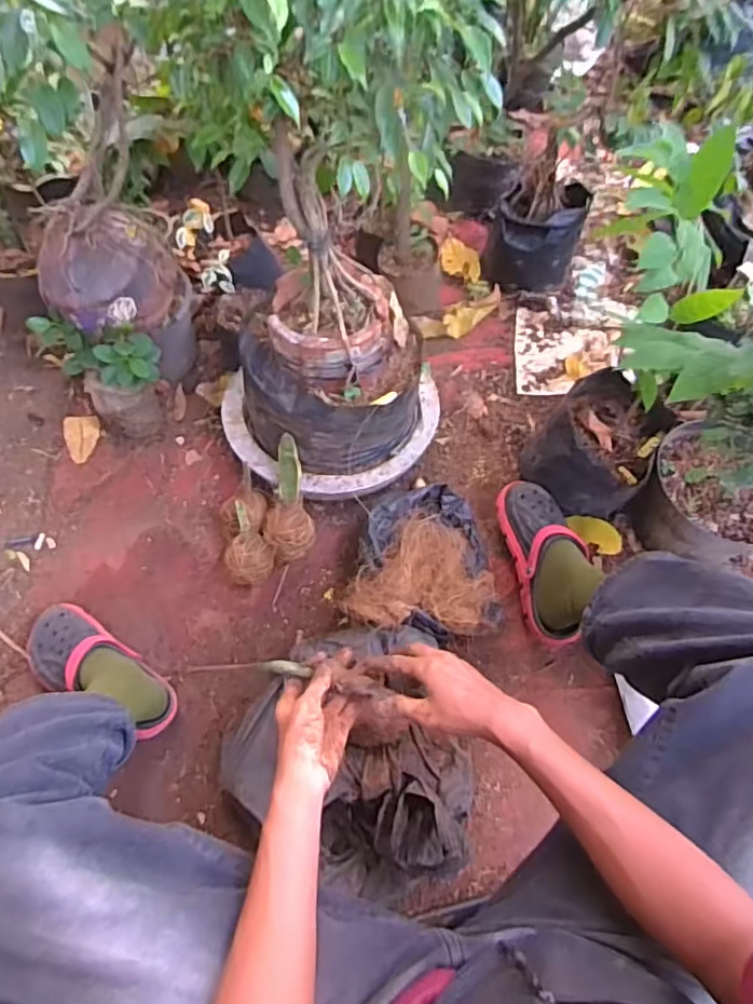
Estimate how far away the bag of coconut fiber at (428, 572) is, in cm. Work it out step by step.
Endpoints: (339, 600), (497, 601)
Physical size ≈ 24.0 cm
Size in pixels = √((497 - 339)² + (601 - 600)²) = 158 px
Focal length ≈ 620 px
Depth = focal length × physical size / size in pixels = 620 × 24.0 / 158 = 94.2 cm
